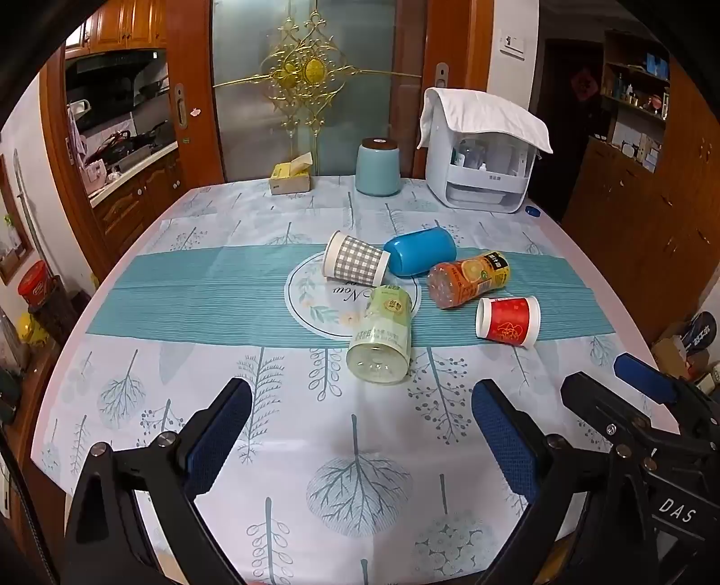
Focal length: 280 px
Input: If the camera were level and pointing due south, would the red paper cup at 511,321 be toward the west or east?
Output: West
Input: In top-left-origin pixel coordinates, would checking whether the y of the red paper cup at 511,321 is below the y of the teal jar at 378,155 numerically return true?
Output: No
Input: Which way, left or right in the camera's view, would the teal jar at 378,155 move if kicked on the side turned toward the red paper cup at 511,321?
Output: Left
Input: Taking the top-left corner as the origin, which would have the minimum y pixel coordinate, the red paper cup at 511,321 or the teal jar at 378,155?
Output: The teal jar
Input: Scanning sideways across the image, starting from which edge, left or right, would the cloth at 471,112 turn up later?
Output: Left
